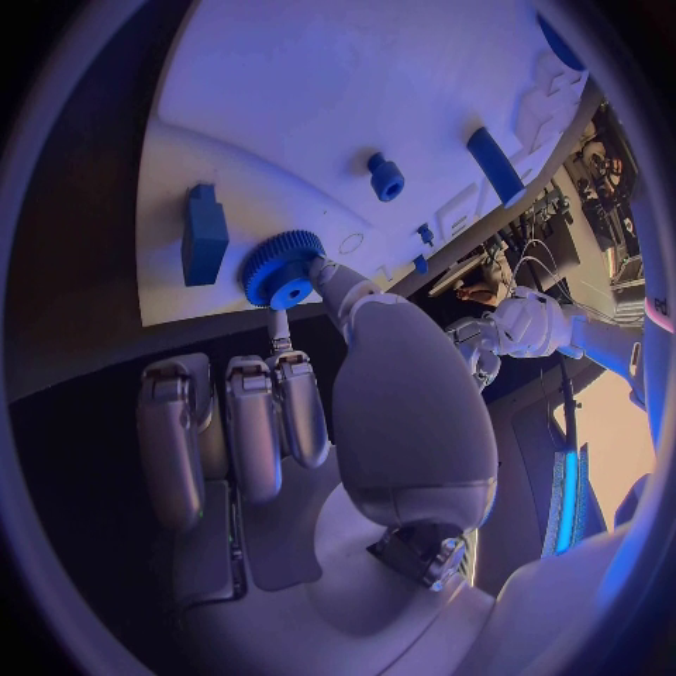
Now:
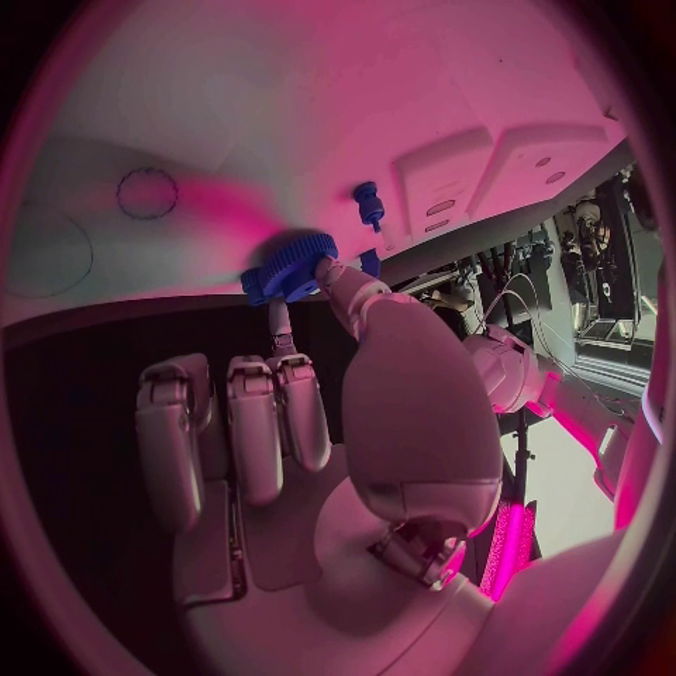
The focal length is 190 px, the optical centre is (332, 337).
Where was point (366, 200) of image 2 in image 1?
[425, 232]
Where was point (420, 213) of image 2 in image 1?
[448, 228]
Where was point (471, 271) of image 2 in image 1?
[497, 248]
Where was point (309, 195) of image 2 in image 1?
[401, 236]
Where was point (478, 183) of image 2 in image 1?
[477, 202]
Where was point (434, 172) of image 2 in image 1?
[454, 211]
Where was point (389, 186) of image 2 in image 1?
[433, 221]
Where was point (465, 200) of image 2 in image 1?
[472, 211]
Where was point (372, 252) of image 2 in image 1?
[421, 257]
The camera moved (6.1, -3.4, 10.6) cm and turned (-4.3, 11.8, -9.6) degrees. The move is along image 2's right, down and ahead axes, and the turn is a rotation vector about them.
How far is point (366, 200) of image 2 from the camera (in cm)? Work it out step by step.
In image 1: (425, 232)
Lens distortion: too large to triangulate
Depth: about 9.2 cm
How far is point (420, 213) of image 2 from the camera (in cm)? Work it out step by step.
In image 1: (448, 228)
Lens distortion: too large to triangulate
Depth: about 12.2 cm
